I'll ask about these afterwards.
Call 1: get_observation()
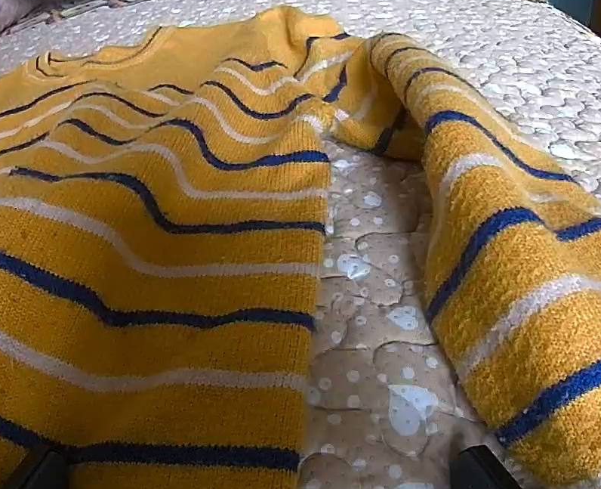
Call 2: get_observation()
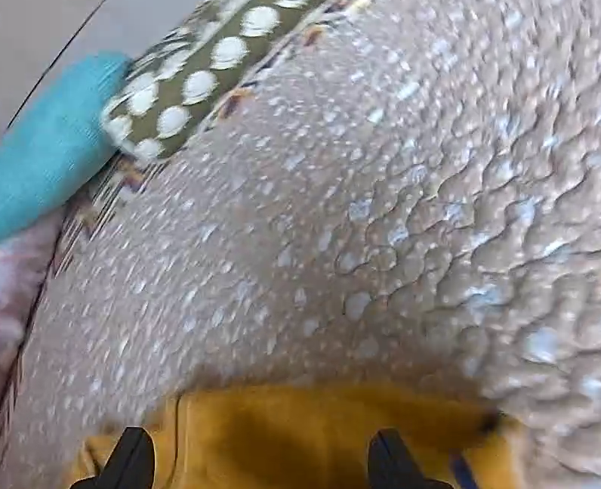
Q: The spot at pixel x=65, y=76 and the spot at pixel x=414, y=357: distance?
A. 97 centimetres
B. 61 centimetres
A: B. 61 centimetres
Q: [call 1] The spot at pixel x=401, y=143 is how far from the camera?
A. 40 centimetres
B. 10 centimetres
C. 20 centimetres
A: C. 20 centimetres
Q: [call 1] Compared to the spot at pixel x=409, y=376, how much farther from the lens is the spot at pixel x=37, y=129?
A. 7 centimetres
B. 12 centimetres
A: B. 12 centimetres
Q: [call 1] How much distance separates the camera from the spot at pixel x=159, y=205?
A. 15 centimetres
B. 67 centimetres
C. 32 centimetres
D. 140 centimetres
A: A. 15 centimetres
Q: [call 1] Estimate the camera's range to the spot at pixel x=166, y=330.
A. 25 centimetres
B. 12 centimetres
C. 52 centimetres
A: B. 12 centimetres
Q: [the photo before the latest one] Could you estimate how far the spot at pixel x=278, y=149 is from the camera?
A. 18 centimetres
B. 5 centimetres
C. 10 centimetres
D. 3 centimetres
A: A. 18 centimetres
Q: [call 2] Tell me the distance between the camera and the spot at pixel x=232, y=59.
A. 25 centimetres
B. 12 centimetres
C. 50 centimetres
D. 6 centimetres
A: C. 50 centimetres
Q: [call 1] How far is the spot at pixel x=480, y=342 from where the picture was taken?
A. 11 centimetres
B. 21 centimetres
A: A. 11 centimetres
